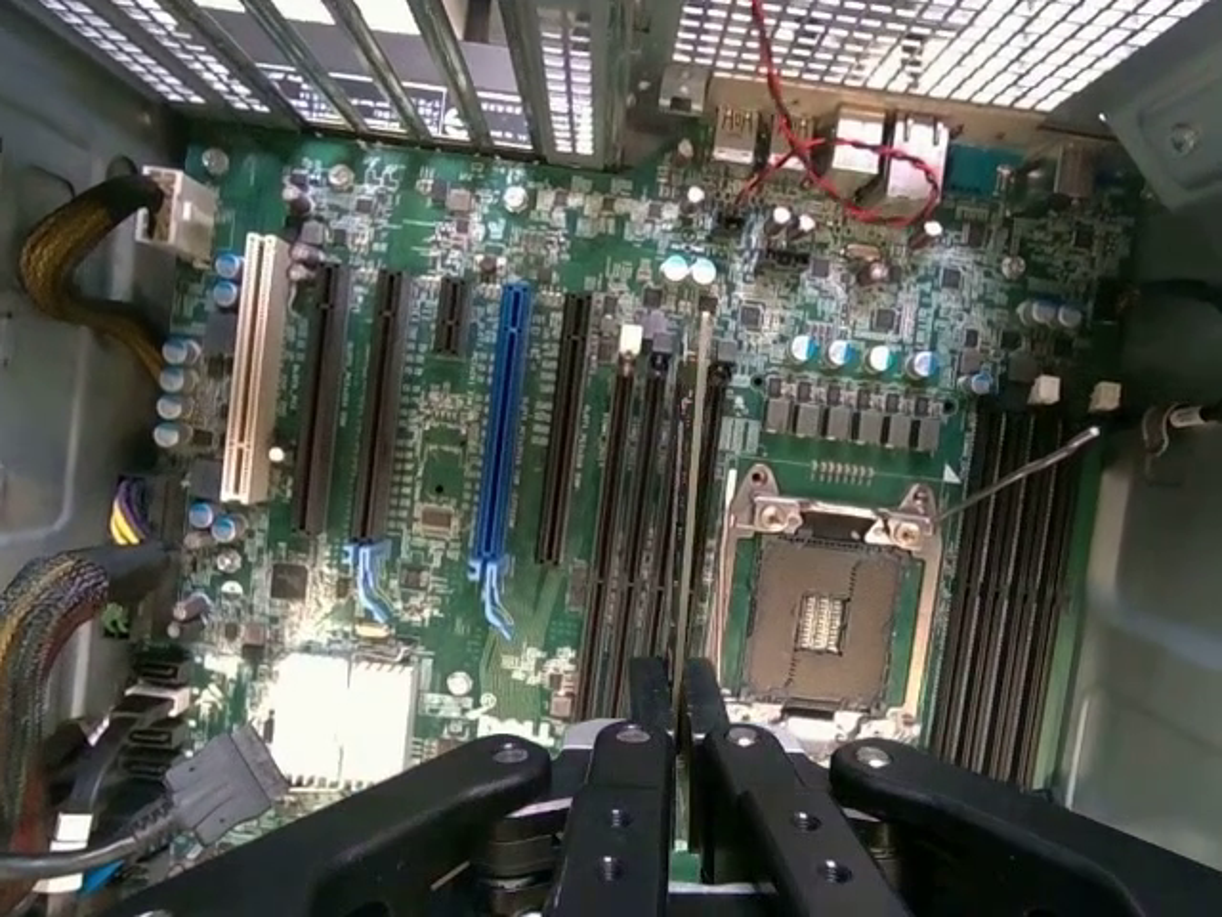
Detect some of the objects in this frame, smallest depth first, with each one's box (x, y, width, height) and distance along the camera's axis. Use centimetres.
- black cable connector: [164, 724, 124, 122]; 19.2 cm
- white power connector: [136, 166, 82, 100]; 22.4 cm
- white expansion slot: [220, 233, 70, 271]; 23.2 cm
- black expansion slot: [351, 271, 60, 270]; 23.9 cm
- black expansion slot: [290, 264, 61, 271]; 24.0 cm
- black expansion slot: [433, 277, 37, 80]; 24.0 cm
- black memory slot: [687, 361, 46, 248]; 24.1 cm
- blue expansion slot: [470, 283, 63, 357]; 24.2 cm
- black expansion slot: [537, 294, 55, 271]; 24.4 cm
- green motherboard: [166, 130, 968, 701]; 25.2 cm
- black memory slot: [605, 353, 65, 360]; 25.3 cm
- black memory slot: [636, 380, 53, 277]; 25.4 cm
- black memory slot: [1014, 457, 69, 328]; 25.6 cm
- black memory slot: [960, 418, 71, 354]; 25.6 cm
- black memory slot: [985, 424, 75, 352]; 25.8 cm
- black memory slot: [930, 409, 74, 351]; 25.8 cm
- black expansion slot: [932, 403, 149, 384]; 25.9 cm

